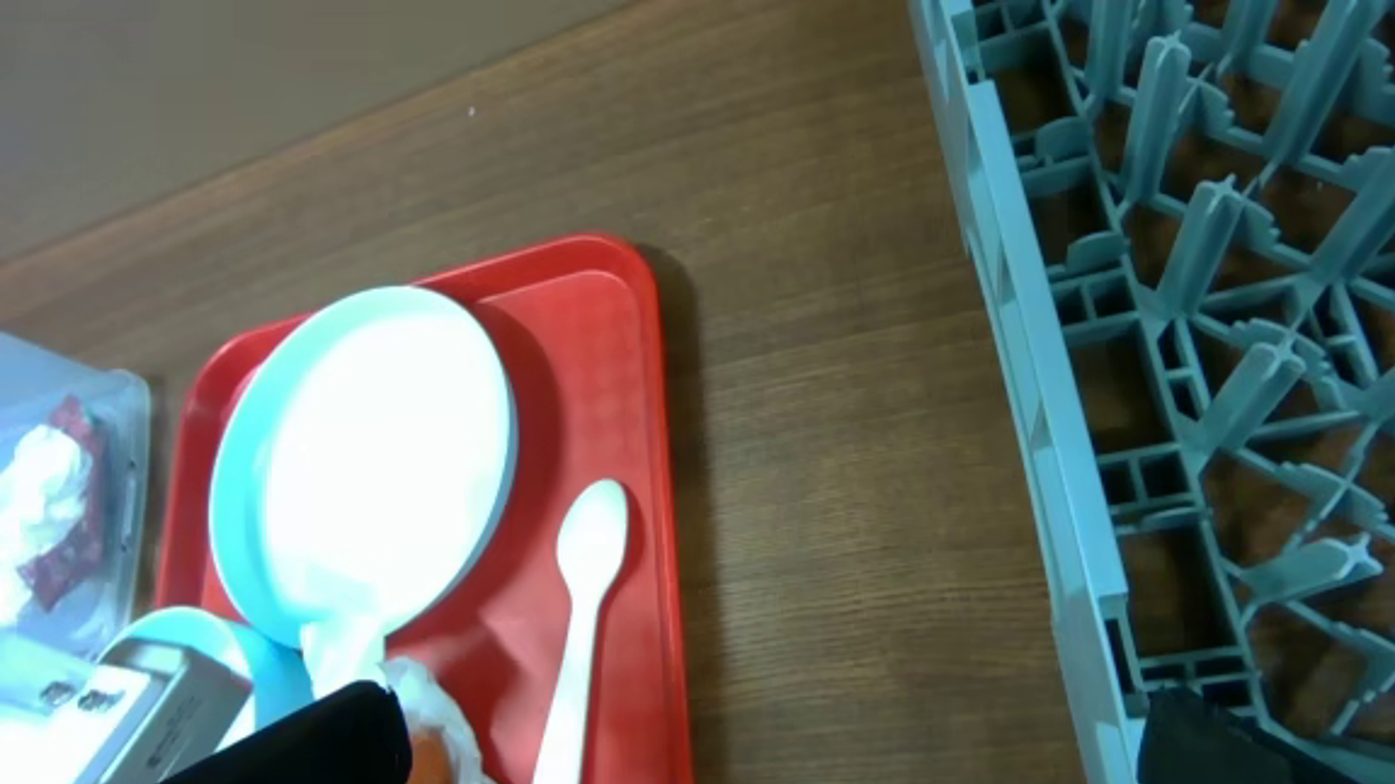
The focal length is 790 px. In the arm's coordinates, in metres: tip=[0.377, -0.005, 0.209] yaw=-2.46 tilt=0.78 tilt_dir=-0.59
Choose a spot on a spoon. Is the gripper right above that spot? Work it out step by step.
Spoon: pixel (590, 544)
Going straight down, the gripper lands at: (933, 696)
Offset right in the image ≈ -0.144 m
Offset up in the image ≈ 0.063 m
Image right, in the arm's axes = (cos(yaw), sin(yaw)) = (cos(-2.46), sin(-2.46)) = (-0.777, -0.630)
Image up, in the arm's axes = (-sin(yaw), cos(yaw)) = (0.630, -0.777)
Move = offset right * image right + offset up * image up = -0.144 * (-0.777, -0.630) + 0.063 * (0.630, -0.777) = (0.152, 0.042) m
Target = tip + move = (0.377, -0.005) + (0.152, 0.042) = (0.529, 0.037) m
Length of the move = sqrt(0.152^2 + 0.042^2) = 0.158 m
Lined up (within 0.02 m)? 0.158 >= 0.02, so no
